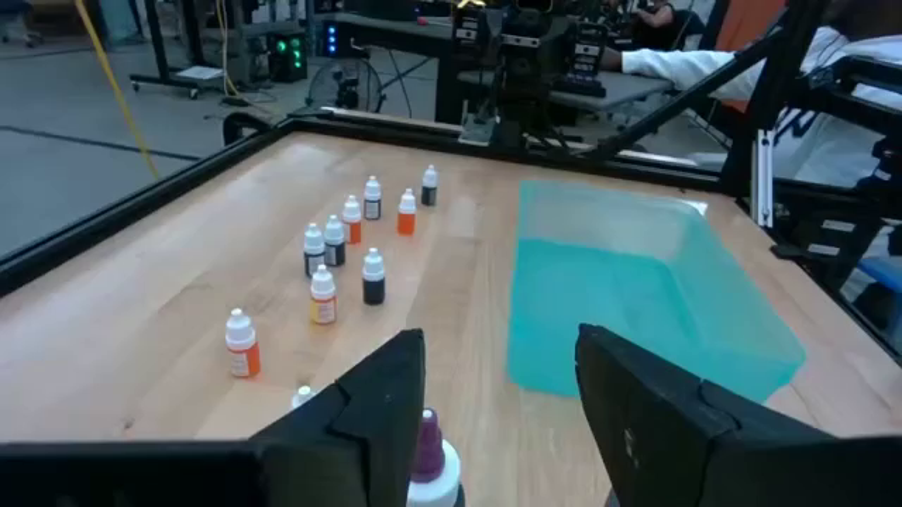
Query: How distant is the orange bottle at (243, 345) from the gripper fingertips?
1. 41.3 centimetres
2. 24.2 centimetres
3. 8.3 centimetres
4. 14.1 centimetres
Result: 2.
